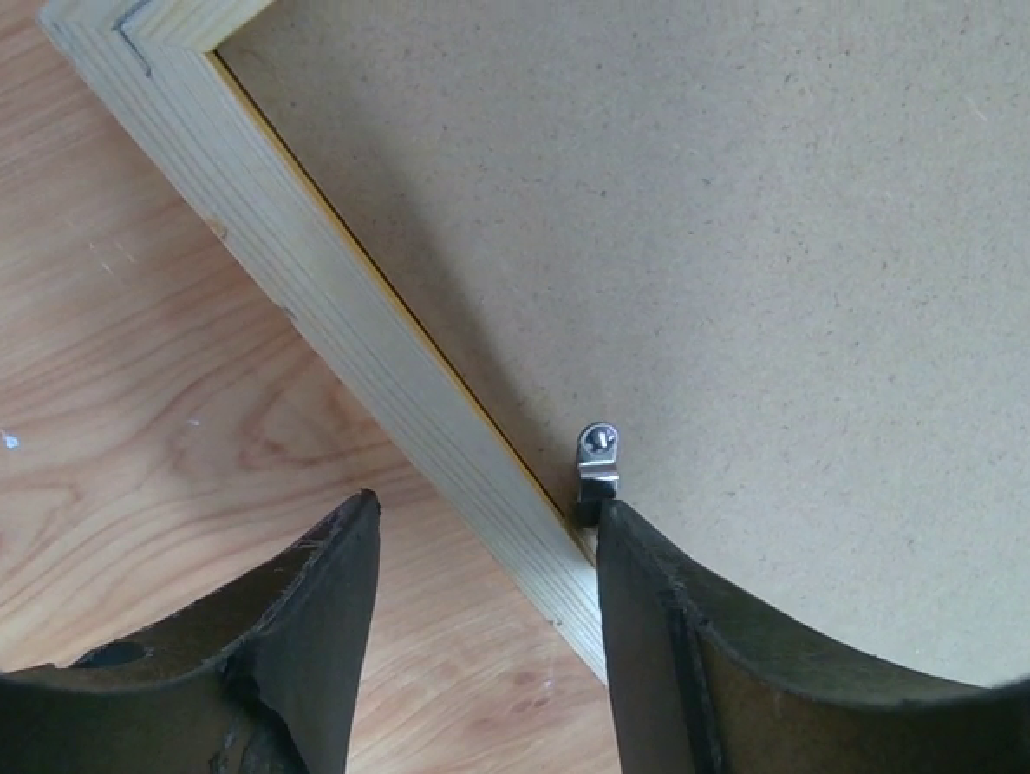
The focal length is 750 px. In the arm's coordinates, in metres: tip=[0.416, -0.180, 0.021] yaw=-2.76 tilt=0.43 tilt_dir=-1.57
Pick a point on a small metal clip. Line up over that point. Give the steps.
Small metal clip: pixel (599, 441)
Where the gripper would land: (481, 499)
Offset right in the image: about 0.026 m
Offset up in the image: about 0.010 m
Image right, in the arm's axes = (cos(yaw), sin(yaw)) = (cos(-2.76), sin(-2.76)) = (-0.928, -0.372)
Image up, in the arm's axes = (-sin(yaw), cos(yaw)) = (0.372, -0.928)
Move = offset right * image right + offset up * image up = 0.026 * (-0.928, -0.372) + 0.010 * (0.372, -0.928) = (-0.020, -0.019) m
Goal = tip + move = (0.416, -0.180) + (-0.020, -0.019) = (0.396, -0.199) m
Length of the move = sqrt((-0.020)^2 + (-0.019)^2) = 0.028 m
Lined up already (within 0.02 m)? 0.028 >= 0.02, so no
